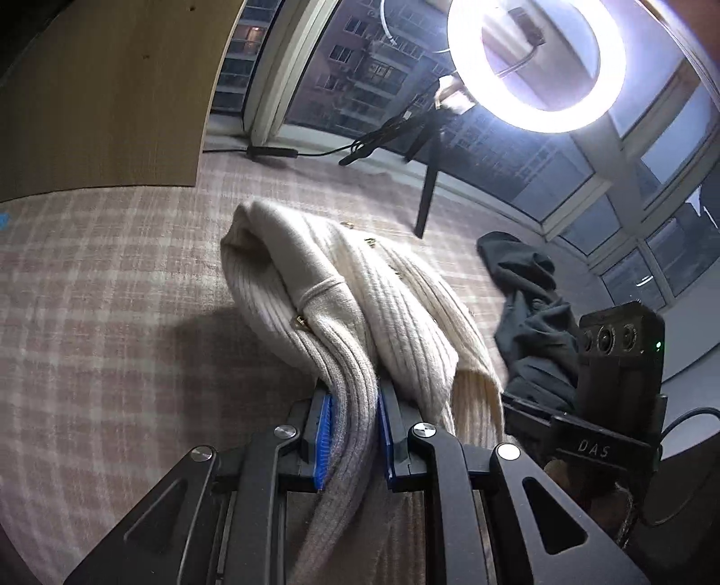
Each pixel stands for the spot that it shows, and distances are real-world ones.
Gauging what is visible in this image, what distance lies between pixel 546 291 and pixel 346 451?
0.427 m

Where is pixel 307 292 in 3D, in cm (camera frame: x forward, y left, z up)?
(11.9, 2.1, 0.5)

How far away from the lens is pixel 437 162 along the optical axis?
0.327 meters

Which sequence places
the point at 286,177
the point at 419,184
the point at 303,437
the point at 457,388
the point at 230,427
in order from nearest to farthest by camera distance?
the point at 303,437, the point at 457,388, the point at 230,427, the point at 286,177, the point at 419,184

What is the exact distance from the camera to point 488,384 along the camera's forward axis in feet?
0.392

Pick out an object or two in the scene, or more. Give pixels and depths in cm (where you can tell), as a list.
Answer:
- cardigan [360,287]: 12.5 cm
- plaid cloth [104,315]

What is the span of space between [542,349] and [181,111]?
0.514m

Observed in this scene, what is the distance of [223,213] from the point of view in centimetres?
26.1

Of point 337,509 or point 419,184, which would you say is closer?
point 337,509

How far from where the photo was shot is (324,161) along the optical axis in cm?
39.0

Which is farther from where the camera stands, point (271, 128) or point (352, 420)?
point (271, 128)

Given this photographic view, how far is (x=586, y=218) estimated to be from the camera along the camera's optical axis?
74.3cm

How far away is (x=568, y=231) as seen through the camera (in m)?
0.806

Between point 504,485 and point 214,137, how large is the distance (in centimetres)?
47.0

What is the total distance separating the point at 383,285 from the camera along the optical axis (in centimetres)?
12.5

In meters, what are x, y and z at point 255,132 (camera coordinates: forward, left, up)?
(0.338, 0.152, 0.258)

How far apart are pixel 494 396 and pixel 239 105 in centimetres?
47.6

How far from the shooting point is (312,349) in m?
0.109
